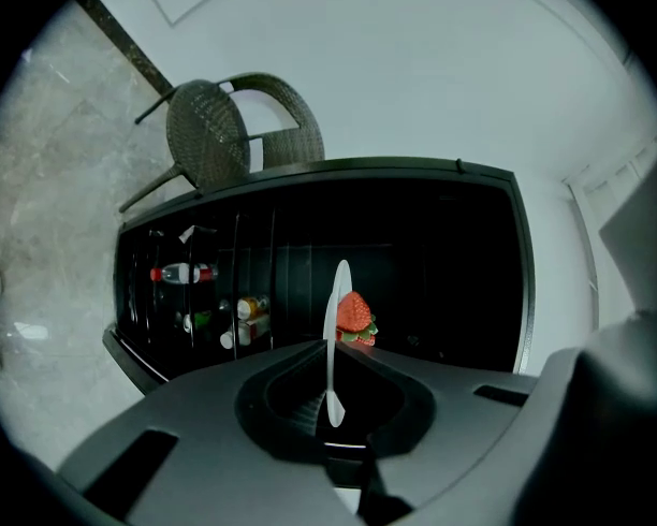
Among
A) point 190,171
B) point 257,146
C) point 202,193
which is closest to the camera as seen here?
point 202,193

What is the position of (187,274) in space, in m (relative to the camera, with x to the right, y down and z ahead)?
(-0.431, 0.034, 0.400)

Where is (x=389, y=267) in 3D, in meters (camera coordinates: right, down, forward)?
(0.172, 0.014, 0.443)

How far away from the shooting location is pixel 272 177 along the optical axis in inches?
7.69

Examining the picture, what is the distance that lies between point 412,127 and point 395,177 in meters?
0.748

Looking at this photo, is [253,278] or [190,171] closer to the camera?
[190,171]

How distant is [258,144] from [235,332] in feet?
2.431

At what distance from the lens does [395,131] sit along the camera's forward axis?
1.980 feet

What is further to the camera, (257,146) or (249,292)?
(257,146)

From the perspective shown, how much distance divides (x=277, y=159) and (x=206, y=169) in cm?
31.6

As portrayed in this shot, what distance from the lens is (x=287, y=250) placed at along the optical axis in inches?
18.64

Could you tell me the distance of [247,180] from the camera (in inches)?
7.96

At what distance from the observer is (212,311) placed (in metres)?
0.482

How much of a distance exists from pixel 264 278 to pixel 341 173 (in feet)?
1.313

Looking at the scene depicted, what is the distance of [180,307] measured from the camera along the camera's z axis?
40.9cm

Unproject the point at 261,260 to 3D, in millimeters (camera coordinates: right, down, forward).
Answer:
(-211, -9, 487)

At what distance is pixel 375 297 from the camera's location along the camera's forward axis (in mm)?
443

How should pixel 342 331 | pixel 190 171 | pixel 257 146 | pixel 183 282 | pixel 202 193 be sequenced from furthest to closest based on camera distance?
pixel 257 146, pixel 183 282, pixel 190 171, pixel 202 193, pixel 342 331

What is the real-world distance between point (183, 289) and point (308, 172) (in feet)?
1.773

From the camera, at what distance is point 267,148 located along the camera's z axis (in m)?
0.587

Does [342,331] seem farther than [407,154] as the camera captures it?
No

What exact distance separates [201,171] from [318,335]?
1.909ft

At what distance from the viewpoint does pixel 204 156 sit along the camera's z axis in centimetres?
34.7
